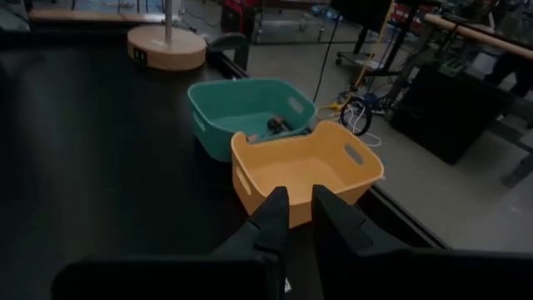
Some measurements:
Would the tool's pointing direction hit within 4 centimeters of the teal bin at <236, 104>?
Nope.
Determine the left-right offset of the yellow bin at <326, 158> from the fingertips. (Unit: cm)
Right by 6.4 centimeters.
Please report the distance between the lens and the teal bin at <236, 104>. (Unit: cm)
Around 38.9 centimeters.
